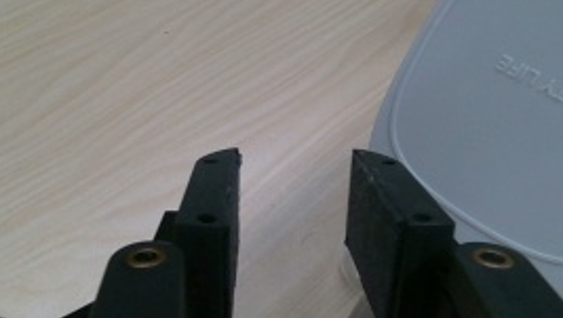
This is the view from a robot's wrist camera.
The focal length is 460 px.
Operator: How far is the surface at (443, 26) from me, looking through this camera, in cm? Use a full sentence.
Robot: The surface at (443, 26) lies at roughly 15 cm from the camera.
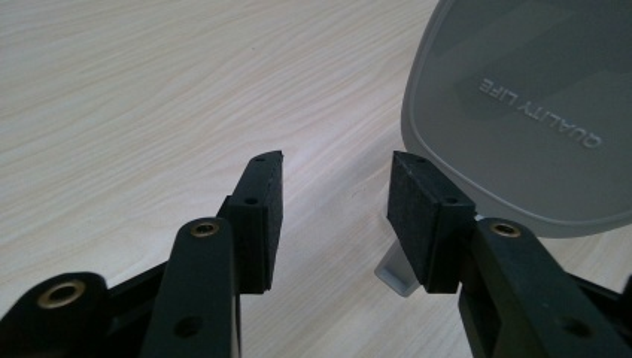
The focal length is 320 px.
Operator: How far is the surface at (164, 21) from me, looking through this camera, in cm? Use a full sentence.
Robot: The surface at (164, 21) lies at roughly 33 cm from the camera.
